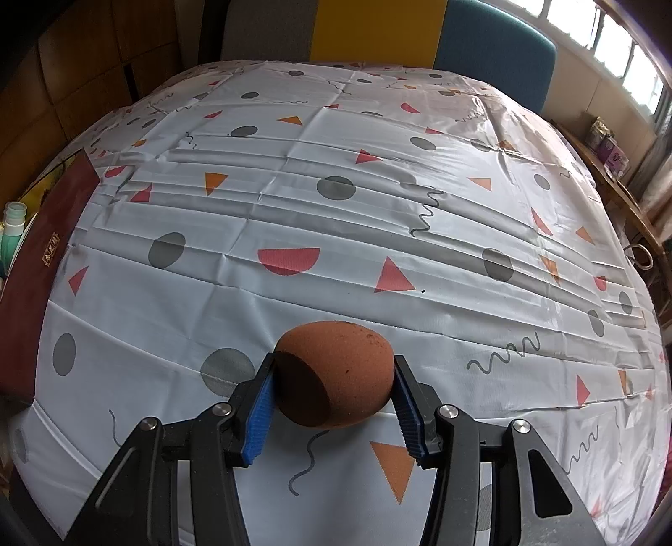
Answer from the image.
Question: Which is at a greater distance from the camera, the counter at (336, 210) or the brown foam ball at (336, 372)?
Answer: counter

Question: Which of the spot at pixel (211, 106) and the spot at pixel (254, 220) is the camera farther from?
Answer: spot at pixel (211, 106)

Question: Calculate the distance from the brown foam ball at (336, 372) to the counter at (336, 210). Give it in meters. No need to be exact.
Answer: 0.12

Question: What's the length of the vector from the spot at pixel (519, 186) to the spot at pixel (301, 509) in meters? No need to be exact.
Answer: 0.36

